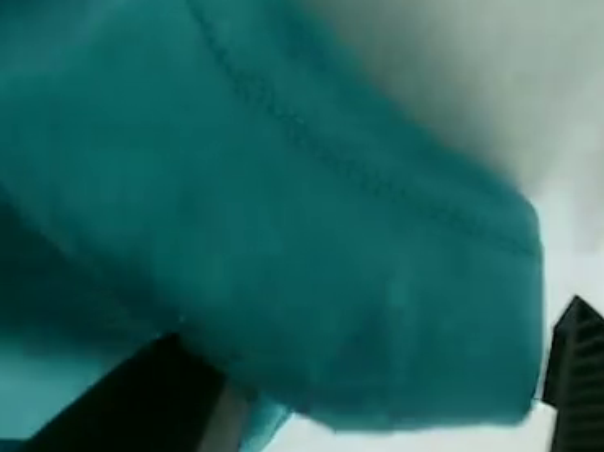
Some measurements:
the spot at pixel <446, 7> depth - 11.1 cm.
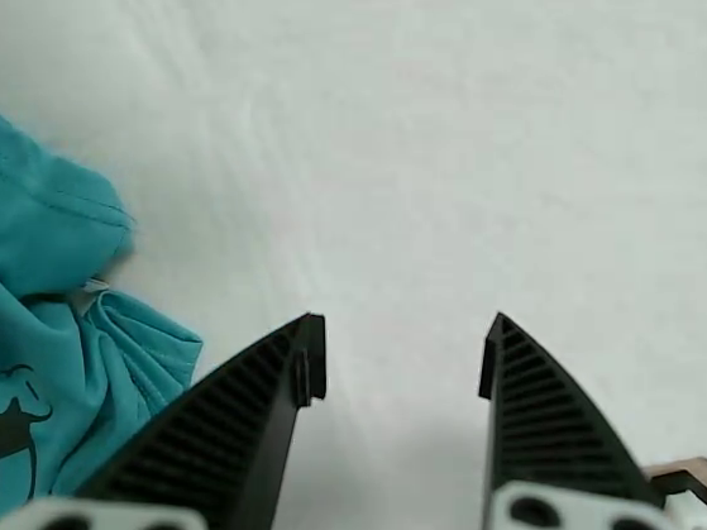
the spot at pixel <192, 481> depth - 8.4 cm.
